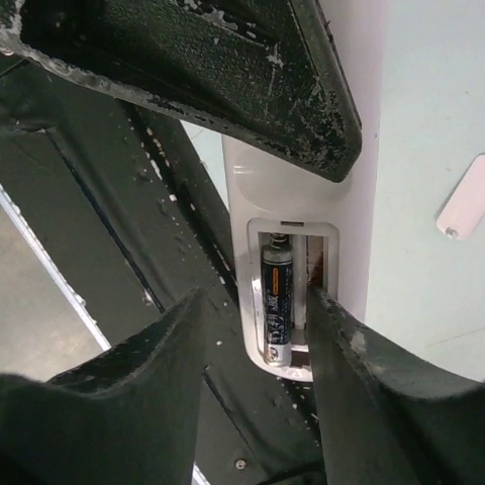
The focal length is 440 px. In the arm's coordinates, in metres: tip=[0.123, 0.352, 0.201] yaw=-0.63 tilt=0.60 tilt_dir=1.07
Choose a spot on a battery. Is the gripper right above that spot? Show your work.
Battery: pixel (277, 253)
Where the gripper would land: (256, 294)
Gap right in the picture ≈ 0.007 m
Gap up in the picture ≈ 0.019 m
Picture right, in the arm's axes = (cos(yaw), sin(yaw)) = (cos(-0.63), sin(-0.63)) = (0.808, -0.589)
Picture up, in the arm's axes = (-sin(yaw), cos(yaw)) = (0.589, 0.808)
Move = gap right · picture right + gap up · picture up = 0.007 · (0.808, -0.589) + 0.019 · (0.589, 0.808) = (0.017, 0.011) m
Target = tip + move = (0.123, 0.352) + (0.017, 0.011) = (0.140, 0.363) m
Length of the move = √(0.017² + 0.011²) = 0.02025 m
Lined up (within 0.02 m)? 0.02025 ≥ 0.02, so no
